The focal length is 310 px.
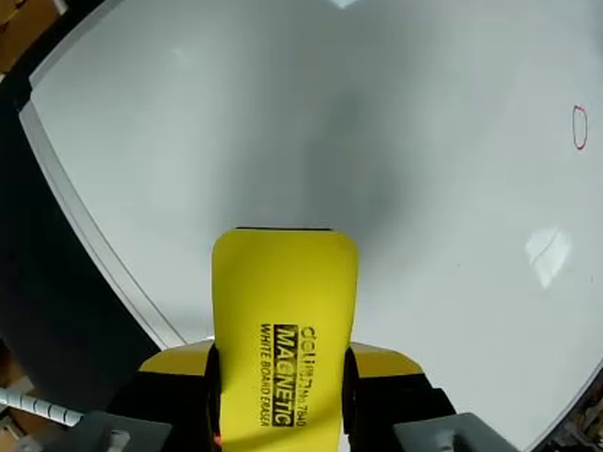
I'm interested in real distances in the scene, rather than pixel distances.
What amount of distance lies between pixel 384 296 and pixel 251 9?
197 mm

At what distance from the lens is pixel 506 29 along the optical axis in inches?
6.59

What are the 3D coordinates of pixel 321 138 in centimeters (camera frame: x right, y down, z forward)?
(1.1, -4.9, 16.6)

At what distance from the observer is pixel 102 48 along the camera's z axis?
0.153 m

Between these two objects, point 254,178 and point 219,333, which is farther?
point 254,178

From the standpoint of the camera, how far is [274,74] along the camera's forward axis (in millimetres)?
162

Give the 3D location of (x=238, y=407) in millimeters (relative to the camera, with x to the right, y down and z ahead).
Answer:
(-20, 61, 88)

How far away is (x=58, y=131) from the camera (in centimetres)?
15.5

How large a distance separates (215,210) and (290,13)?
0.435 ft

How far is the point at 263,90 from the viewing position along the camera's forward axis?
0.162m

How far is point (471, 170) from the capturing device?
0.172 metres

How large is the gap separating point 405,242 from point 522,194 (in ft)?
0.334

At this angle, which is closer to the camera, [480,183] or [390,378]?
[390,378]

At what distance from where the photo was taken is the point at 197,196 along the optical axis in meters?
0.164

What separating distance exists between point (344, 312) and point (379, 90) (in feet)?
0.440

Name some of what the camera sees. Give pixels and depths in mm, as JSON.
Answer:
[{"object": "yellow eraser", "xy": [284, 316], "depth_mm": 89}, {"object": "whiteboard", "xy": [318, 77], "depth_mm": 163}]

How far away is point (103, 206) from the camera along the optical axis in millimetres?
160
